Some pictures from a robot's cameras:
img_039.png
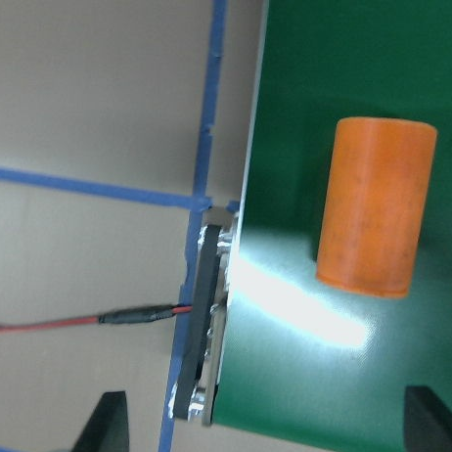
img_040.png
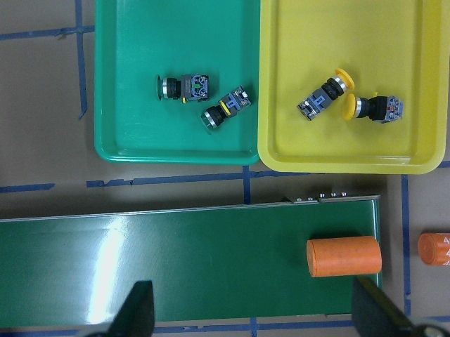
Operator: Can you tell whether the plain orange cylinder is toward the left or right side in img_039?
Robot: right
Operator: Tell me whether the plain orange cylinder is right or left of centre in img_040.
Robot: right
